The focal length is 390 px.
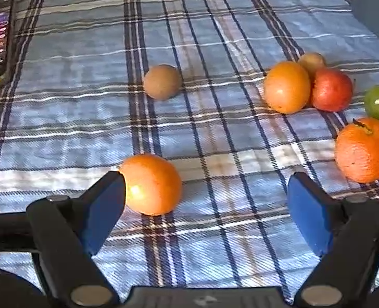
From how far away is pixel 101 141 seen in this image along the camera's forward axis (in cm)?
24.3

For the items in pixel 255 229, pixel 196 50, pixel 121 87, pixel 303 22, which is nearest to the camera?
pixel 255 229

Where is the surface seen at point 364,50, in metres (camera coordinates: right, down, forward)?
(0.152, -0.086, 0.306)

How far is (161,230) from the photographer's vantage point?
0.654 feet

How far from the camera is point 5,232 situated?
0.287 feet

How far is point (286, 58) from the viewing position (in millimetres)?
296

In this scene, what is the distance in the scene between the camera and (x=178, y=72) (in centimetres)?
26.5

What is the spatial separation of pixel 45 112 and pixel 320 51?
0.726 feet

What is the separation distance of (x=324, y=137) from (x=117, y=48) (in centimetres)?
18.1

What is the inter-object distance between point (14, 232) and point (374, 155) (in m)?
0.184

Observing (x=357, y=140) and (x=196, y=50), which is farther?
(x=196, y=50)

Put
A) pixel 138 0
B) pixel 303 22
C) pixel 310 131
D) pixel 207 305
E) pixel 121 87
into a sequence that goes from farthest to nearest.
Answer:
pixel 138 0 > pixel 303 22 > pixel 121 87 > pixel 310 131 > pixel 207 305

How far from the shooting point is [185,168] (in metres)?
0.228

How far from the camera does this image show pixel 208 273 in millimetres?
177

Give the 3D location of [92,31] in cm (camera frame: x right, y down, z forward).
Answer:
(-8.9, -10.8, 33.2)

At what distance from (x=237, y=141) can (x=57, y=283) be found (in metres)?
0.183

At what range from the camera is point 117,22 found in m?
0.340

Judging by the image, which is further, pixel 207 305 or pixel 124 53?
pixel 124 53

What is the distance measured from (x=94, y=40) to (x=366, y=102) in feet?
0.745

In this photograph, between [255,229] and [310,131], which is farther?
[310,131]

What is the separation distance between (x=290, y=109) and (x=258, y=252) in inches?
4.12

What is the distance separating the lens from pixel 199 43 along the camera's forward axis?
1.034ft

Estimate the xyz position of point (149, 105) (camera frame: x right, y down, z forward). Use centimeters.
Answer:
(-2.7, -3.3, 26.4)
